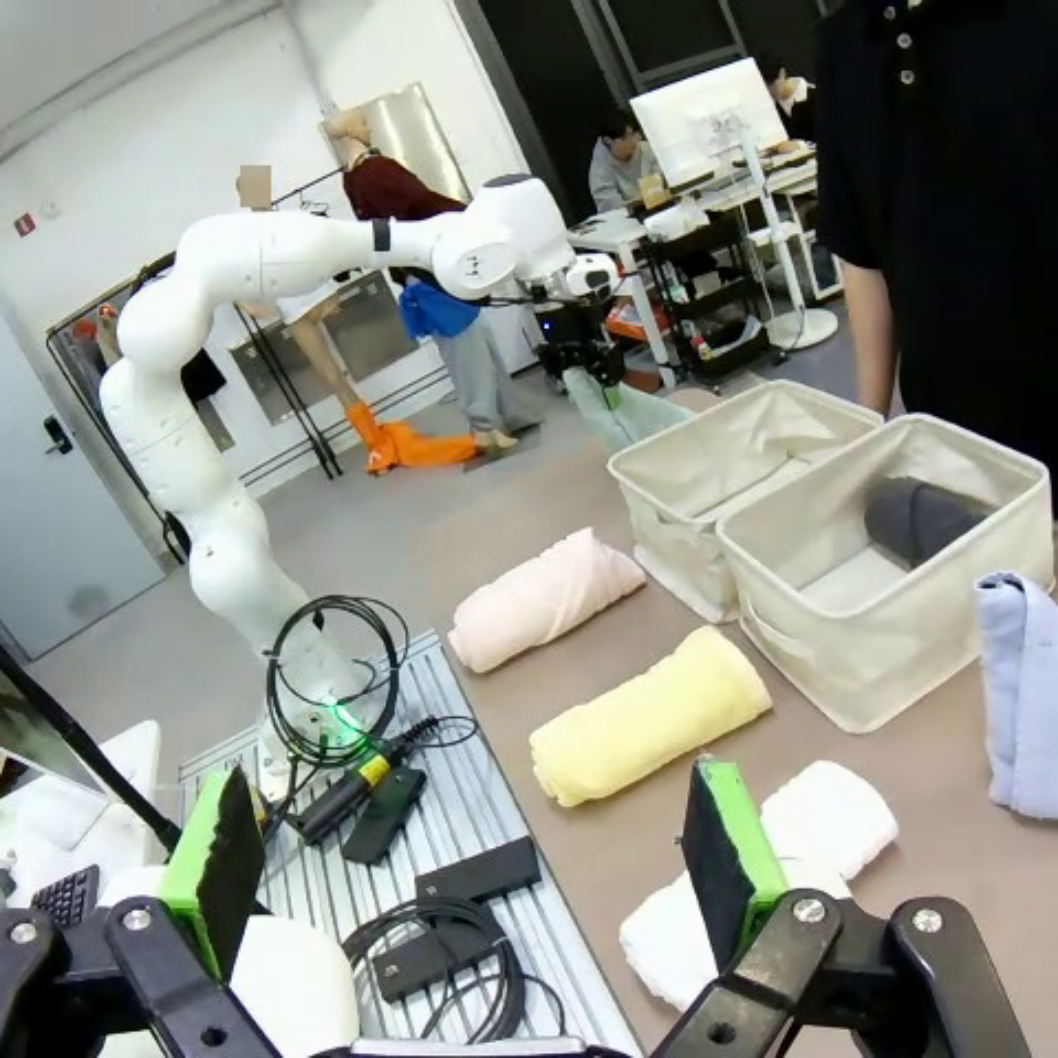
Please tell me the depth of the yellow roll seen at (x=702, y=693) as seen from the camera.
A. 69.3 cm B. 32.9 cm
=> A.
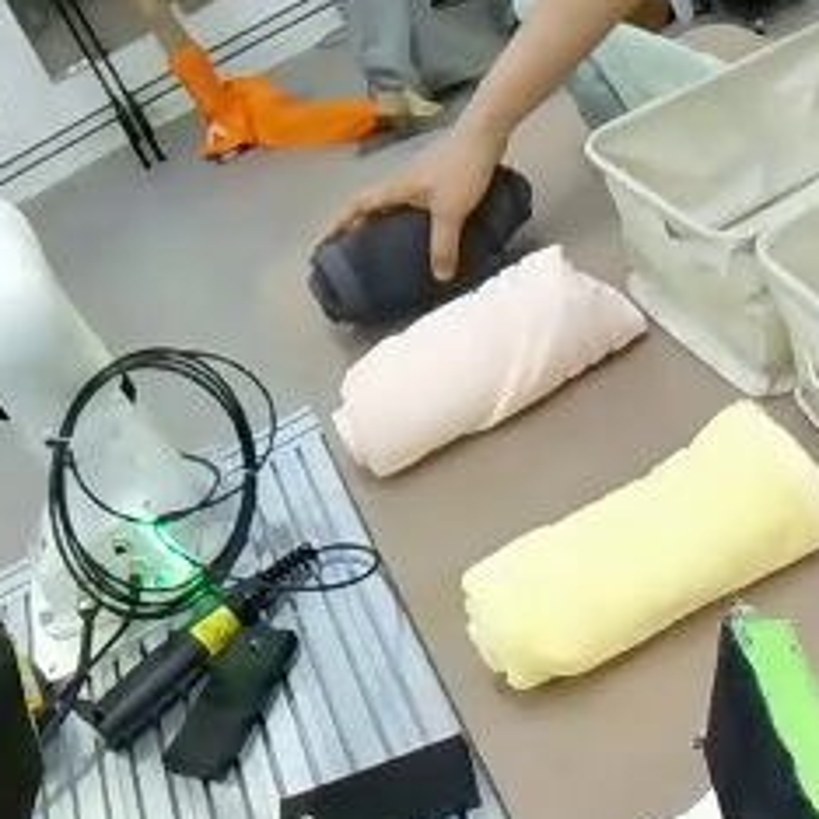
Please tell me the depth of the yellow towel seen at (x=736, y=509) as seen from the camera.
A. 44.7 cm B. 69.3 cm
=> B.
